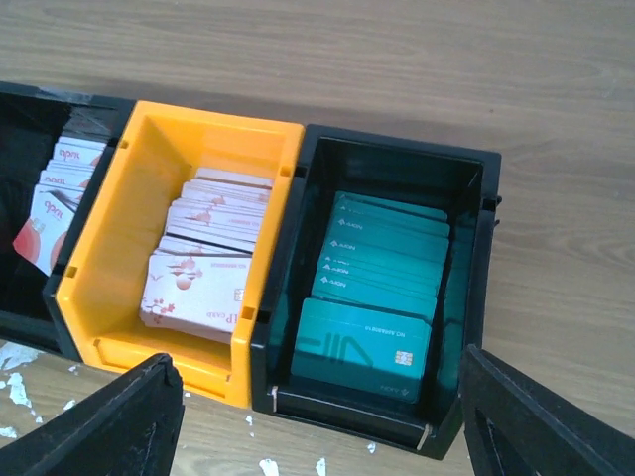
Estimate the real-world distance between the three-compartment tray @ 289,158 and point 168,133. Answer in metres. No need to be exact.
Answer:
0.10
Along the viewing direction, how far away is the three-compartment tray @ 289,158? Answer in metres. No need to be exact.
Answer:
0.24
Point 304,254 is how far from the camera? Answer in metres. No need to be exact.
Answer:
0.25
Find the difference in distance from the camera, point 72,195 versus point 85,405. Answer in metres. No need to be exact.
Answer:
0.25
